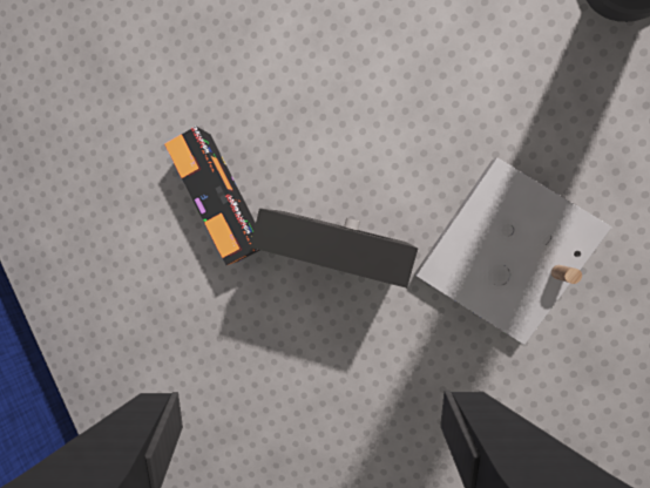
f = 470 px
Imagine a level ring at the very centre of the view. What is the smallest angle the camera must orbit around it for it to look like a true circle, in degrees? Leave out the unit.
6

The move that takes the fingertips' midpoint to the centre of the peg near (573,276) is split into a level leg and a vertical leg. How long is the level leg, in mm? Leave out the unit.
202

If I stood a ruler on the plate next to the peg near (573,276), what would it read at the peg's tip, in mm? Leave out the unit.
33

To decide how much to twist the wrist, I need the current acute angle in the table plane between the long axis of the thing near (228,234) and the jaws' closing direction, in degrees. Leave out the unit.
64

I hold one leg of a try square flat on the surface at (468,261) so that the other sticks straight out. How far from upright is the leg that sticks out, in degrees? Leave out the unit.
0

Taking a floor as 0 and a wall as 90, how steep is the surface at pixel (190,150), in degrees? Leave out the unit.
0

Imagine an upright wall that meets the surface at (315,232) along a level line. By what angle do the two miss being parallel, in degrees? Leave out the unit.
90

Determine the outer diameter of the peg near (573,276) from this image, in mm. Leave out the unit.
15

